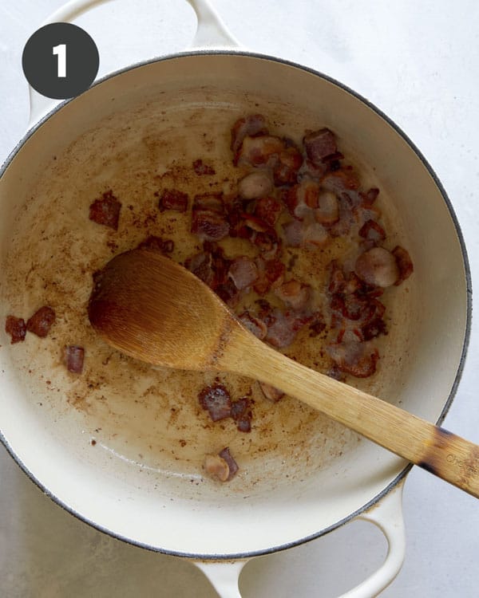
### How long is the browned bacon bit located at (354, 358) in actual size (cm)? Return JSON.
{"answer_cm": 2.7}

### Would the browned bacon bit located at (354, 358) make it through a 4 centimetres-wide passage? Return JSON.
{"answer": true}

